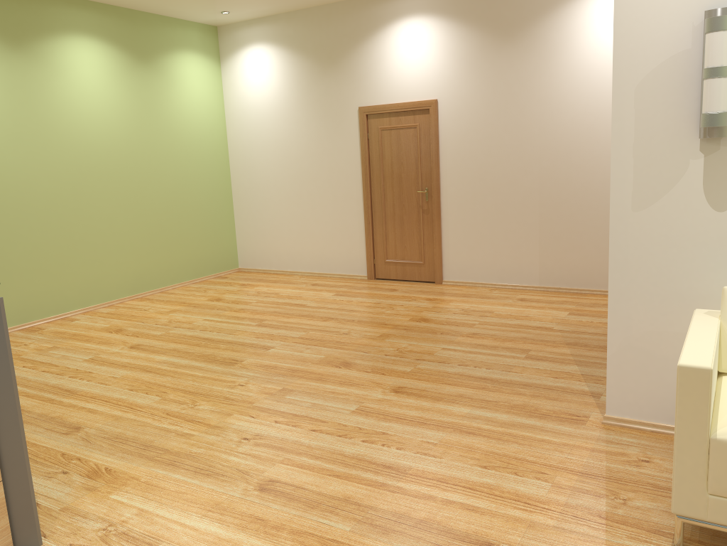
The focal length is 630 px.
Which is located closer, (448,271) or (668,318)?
(668,318)

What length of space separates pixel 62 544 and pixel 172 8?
6406 millimetres

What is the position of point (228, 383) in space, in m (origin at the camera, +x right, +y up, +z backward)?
(-0.96, -0.79, -4.49)

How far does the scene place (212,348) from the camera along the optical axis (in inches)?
211

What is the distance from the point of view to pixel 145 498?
118 inches

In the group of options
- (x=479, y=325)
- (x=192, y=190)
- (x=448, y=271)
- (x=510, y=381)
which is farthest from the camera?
(x=192, y=190)

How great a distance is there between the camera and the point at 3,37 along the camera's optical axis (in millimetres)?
6078

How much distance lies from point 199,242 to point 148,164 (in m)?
1.27

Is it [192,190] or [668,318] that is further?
[192,190]

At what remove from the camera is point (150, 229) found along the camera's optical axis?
7.70 metres

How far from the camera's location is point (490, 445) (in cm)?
334

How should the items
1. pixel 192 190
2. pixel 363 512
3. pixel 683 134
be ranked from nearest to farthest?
1. pixel 363 512
2. pixel 683 134
3. pixel 192 190

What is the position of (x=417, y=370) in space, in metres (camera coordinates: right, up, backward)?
(0.39, -0.70, -4.55)

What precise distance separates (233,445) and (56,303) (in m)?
4.11

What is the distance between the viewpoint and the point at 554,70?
6373 mm

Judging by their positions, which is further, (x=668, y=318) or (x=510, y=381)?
(x=510, y=381)

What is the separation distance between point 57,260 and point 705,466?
632 cm

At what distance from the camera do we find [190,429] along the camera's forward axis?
3.74 m

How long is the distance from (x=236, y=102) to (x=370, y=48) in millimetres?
2166

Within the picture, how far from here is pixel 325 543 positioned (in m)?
2.57

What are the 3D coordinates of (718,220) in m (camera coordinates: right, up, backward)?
(1.73, 0.26, -3.07)

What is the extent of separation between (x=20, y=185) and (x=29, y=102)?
2.74 feet

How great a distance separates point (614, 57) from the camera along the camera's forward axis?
317cm
